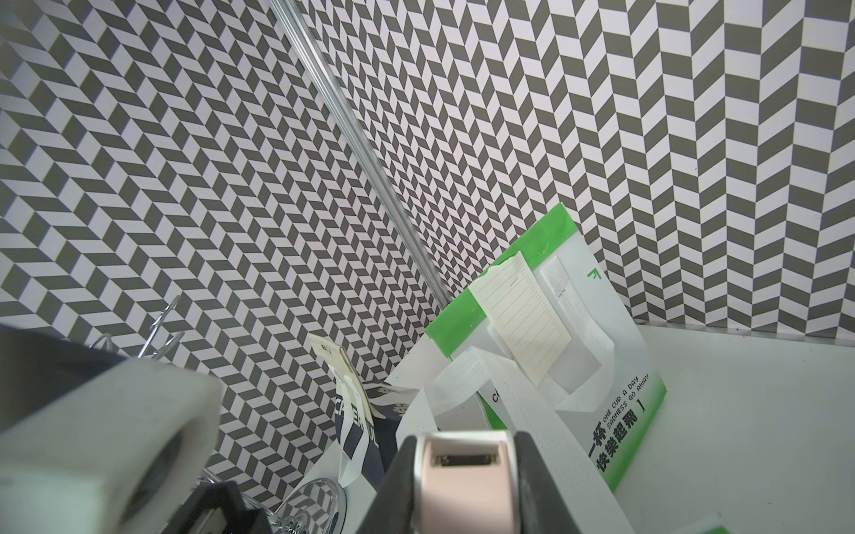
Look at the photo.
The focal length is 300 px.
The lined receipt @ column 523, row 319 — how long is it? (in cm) ~11.3 cm.
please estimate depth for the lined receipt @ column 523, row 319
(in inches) ~11.8 in.
